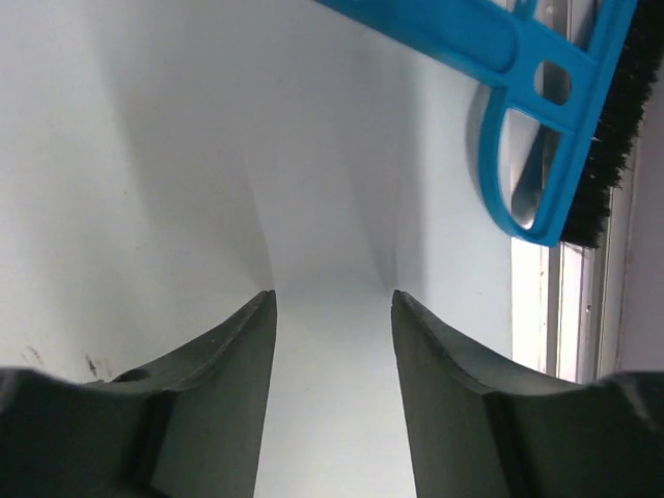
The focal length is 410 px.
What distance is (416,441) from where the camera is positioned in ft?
0.337

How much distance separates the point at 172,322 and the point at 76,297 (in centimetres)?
3.8

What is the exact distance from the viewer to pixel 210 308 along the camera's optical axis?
160mm

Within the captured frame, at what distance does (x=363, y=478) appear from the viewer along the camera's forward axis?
0.193 m

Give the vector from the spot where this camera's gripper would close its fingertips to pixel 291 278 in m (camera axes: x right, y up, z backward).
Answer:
(-0.016, 0.007, -0.008)

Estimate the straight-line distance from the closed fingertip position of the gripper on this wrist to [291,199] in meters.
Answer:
0.039

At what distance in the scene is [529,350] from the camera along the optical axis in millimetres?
185

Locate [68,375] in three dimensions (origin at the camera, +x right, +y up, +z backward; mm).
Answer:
(-112, -52, -169)

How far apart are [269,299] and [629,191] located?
0.160 metres

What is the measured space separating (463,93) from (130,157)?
0.117 metres

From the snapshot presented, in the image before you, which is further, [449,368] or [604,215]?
[604,215]

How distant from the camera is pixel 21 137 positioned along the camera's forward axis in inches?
5.39

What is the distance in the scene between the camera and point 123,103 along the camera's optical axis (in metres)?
0.135

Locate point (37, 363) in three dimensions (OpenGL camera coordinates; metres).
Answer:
(-0.124, -0.046, -0.166)

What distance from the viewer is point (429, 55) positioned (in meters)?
0.133

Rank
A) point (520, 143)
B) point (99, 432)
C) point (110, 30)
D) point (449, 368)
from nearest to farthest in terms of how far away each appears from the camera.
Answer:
1. point (99, 432)
2. point (449, 368)
3. point (110, 30)
4. point (520, 143)

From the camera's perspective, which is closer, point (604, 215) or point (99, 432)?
point (99, 432)

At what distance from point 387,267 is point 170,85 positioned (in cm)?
9.9

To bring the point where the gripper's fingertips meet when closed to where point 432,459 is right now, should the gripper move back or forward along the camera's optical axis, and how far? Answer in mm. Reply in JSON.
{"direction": "back", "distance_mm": 65}

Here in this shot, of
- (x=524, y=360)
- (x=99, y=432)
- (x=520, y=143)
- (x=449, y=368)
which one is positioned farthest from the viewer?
(x=524, y=360)

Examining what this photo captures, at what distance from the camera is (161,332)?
0.163 m

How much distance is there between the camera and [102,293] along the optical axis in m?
0.157

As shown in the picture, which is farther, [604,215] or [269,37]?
[604,215]

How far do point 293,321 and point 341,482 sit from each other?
9.0 centimetres

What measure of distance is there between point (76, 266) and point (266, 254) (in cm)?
7.2

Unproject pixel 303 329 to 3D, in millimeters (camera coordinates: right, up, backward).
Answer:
(-13, -31, -165)

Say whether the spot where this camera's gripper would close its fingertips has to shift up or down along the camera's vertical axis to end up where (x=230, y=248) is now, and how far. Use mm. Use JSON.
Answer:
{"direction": "up", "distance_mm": 18}
